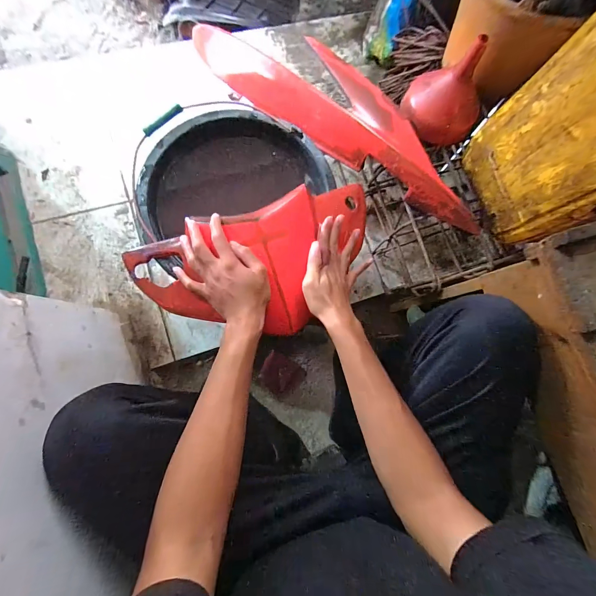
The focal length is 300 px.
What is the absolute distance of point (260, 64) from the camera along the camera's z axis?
2.146 feet

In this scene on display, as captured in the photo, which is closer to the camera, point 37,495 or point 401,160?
point 37,495

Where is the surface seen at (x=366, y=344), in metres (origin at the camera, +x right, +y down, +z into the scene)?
(0.096, 0.065, 0.420)

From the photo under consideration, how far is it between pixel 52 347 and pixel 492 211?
28.51 inches

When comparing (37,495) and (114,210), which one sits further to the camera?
(114,210)

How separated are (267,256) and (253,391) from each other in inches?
15.78

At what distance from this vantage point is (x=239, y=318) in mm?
413

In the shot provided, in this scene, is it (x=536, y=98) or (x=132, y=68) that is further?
(x=132, y=68)

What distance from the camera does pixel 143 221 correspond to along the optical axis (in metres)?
0.465

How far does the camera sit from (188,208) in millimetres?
501

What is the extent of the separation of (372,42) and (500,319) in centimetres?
82.4

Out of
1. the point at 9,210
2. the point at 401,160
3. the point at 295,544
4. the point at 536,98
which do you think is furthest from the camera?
the point at 9,210

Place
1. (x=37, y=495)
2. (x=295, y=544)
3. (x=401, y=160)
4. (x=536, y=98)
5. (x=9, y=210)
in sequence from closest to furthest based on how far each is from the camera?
(x=37, y=495)
(x=295, y=544)
(x=536, y=98)
(x=401, y=160)
(x=9, y=210)

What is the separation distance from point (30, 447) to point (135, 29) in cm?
111.6

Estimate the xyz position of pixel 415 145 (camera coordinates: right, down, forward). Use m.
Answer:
(0.203, -0.263, 0.518)

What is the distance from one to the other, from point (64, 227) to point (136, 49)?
0.598 metres

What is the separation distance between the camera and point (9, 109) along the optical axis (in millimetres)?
686

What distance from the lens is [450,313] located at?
39.1 centimetres

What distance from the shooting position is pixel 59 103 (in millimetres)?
733

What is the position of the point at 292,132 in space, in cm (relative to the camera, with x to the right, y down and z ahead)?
(-0.9, -28.4, 51.4)

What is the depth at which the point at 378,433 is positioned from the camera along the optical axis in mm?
380

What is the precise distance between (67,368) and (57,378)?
0.023 meters

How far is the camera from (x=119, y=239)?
2.278 ft
